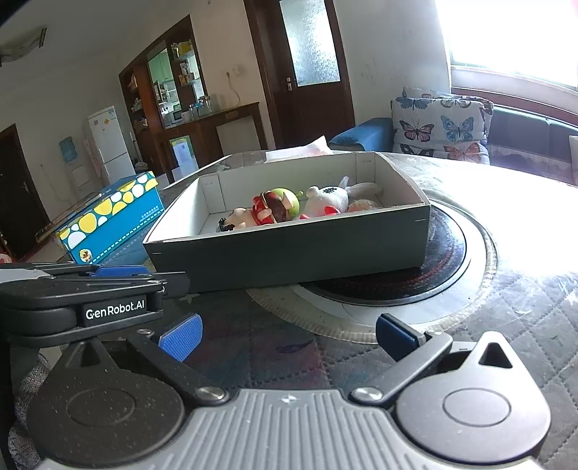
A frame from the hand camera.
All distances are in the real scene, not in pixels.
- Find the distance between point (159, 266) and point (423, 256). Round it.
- 27 centimeters.
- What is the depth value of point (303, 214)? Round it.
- 27 centimeters.
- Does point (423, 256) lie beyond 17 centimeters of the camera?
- Yes.
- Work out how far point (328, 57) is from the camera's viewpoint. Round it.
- 197 centimeters.
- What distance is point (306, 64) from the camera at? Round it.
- 212 centimeters.
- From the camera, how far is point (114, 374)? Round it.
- 6 centimeters.
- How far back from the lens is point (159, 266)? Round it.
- 25 centimeters.
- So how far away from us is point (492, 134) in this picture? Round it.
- 122 centimeters.
